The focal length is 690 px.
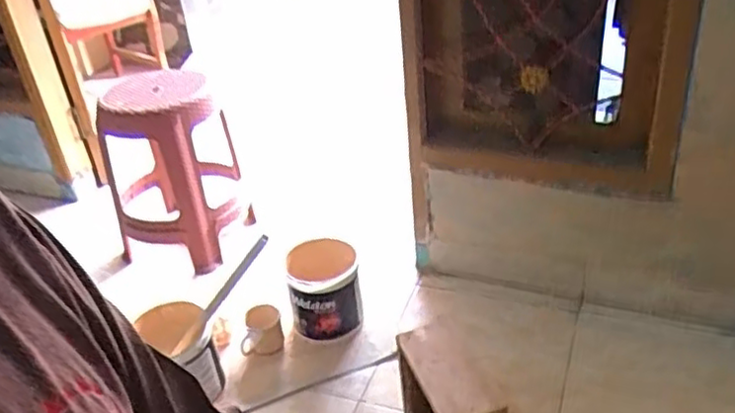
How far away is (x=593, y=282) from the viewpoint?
5.129 ft

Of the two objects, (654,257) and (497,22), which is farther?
(654,257)

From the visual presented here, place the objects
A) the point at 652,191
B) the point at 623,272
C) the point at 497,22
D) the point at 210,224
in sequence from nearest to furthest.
the point at 497,22
the point at 652,191
the point at 623,272
the point at 210,224

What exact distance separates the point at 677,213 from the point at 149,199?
1492 mm

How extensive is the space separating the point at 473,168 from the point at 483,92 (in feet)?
0.598

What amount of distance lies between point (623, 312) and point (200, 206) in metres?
1.063

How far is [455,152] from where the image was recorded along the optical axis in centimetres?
153.0

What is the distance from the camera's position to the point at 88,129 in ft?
7.316

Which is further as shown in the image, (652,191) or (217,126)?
(217,126)

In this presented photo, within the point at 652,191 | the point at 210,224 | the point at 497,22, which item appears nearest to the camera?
the point at 497,22

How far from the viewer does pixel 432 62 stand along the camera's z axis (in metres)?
1.462

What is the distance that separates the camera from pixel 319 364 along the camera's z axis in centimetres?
153.8

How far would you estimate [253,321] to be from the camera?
1.584 metres

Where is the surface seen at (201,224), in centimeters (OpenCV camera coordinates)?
(-42.7, 4.7, 178.1)

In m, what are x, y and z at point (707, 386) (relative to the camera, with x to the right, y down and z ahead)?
(0.640, 0.339, 1.305)

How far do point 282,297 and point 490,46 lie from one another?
27.62 inches

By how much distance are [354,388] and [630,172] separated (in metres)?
0.727

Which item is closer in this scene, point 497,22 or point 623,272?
point 497,22

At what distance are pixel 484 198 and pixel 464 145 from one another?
0.130m

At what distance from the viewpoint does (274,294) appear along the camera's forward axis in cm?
156.3

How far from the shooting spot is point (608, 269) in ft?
5.023

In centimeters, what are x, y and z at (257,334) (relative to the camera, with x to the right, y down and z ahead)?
(-25.2, 29.3, 158.9)

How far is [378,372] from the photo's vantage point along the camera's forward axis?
4.796 feet
